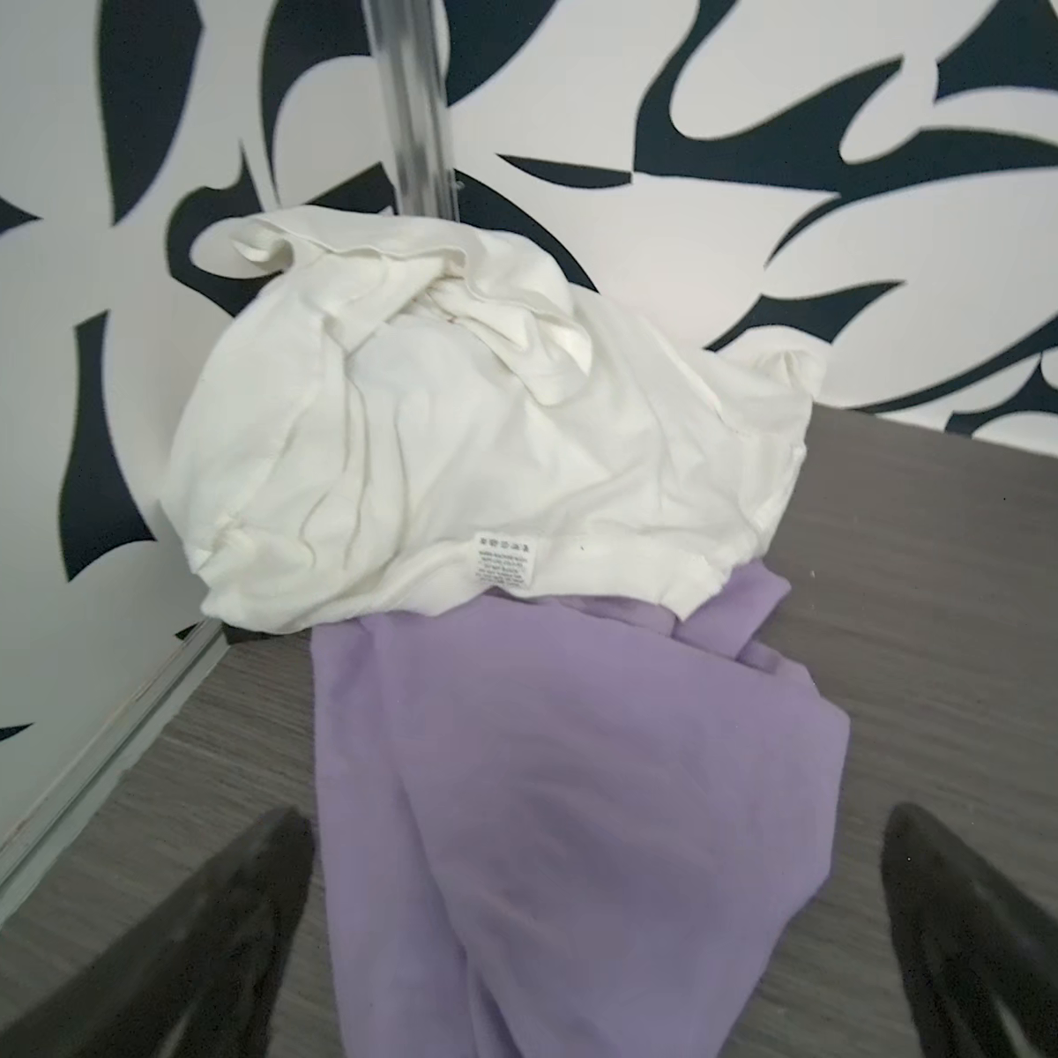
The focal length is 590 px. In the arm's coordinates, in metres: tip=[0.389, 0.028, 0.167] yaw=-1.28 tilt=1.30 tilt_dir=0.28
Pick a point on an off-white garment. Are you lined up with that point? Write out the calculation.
Off-white garment: at (428, 398)
Spot straight below the gripper: (566, 1007)
Error right in the image ~ -0.076 m
Error up in the image ~ 0.230 m
Image right, in the arm's axes = (cos(yaw), sin(yaw)) = (cos(-1.28), sin(-1.28)) = (0.287, -0.958)
Image up, in the arm's axes = (-sin(yaw), cos(yaw)) = (0.958, 0.287)
Move = error right * image right + error up * image up = -0.076 * (0.287, -0.958) + 0.230 * (0.958, 0.287) = (0.199, 0.139) m
Target = tip + move = (0.389, 0.028) + (0.199, 0.139) = (0.588, 0.167) m
Length of the move = sqrt(0.199**2 + 0.139**2) = 0.243 m
Lined up (within 0.02 m)? 0.243 >= 0.02, so no
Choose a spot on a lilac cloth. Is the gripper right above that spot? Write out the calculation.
Lilac cloth: at (580, 762)
Spot straight below the gripper: (566, 1007)
Error right in the image ~ 0.004 m
Error up in the image ~ 0.071 m
Image right, in the arm's axes = (cos(yaw), sin(yaw)) = (cos(-1.28), sin(-1.28)) = (0.287, -0.958)
Image up, in the arm's axes = (-sin(yaw), cos(yaw)) = (0.958, 0.287)
Move = error right * image right + error up * image up = 0.004 * (0.287, -0.958) + 0.071 * (0.958, 0.287) = (0.069, 0.017) m
Target = tip + move = (0.389, 0.028) + (0.069, 0.017) = (0.458, 0.045) m
Length of the move = sqrt(0.069**2 + 0.017**2) = 0.071 m
Lined up (within 0.02 m)? 0.071 >= 0.02, so no
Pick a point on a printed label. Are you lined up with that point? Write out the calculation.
Printed label: at (504, 553)
Spot straight below the gripper: (566, 1007)
Error right in the image ~ -0.031 m
Error up in the image ~ 0.158 m
Image right, in the arm's axes = (cos(yaw), sin(yaw)) = (cos(-1.28), sin(-1.28)) = (0.287, -0.958)
Image up, in the arm's axes = (-sin(yaw), cos(yaw)) = (0.958, 0.287)
Move = error right * image right + error up * image up = -0.031 * (0.287, -0.958) + 0.158 * (0.958, 0.287) = (0.142, 0.075) m
Target = tip + move = (0.389, 0.028) + (0.142, 0.075) = (0.531, 0.103) m
Length of the move = sqrt(0.142**2 + 0.075**2) = 0.161 m
Lined up (within 0.02 m)? 0.161 >= 0.02, so no
